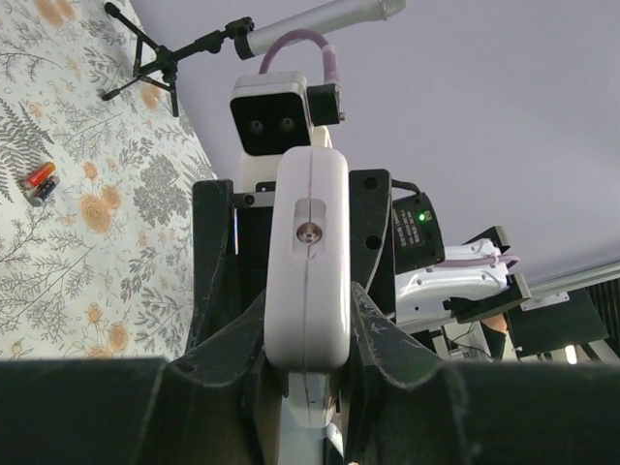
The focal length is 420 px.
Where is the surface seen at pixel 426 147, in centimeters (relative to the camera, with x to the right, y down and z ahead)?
(22.8, -16.5, 80.6)

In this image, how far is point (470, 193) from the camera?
2.728 feet

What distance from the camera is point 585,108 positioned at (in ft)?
2.441

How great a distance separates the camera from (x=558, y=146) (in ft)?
2.545

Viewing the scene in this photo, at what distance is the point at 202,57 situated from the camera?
30.68 inches

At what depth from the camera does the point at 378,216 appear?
20.7 centimetres

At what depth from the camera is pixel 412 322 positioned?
569 mm

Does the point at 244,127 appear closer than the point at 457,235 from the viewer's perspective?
Yes

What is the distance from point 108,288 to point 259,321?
16.28 inches

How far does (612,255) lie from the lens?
84.7 centimetres

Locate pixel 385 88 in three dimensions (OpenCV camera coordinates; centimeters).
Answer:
(14.0, -26.7, 77.2)

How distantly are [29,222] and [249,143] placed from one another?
0.886 ft

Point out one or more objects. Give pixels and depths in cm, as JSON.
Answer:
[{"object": "remote", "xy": [307, 262], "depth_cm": 8.5}]

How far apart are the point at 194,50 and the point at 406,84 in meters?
0.377

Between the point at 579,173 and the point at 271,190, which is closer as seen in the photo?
the point at 271,190

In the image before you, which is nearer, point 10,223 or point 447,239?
point 10,223

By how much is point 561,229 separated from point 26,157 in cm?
90.5

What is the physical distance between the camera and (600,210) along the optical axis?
2.672 ft
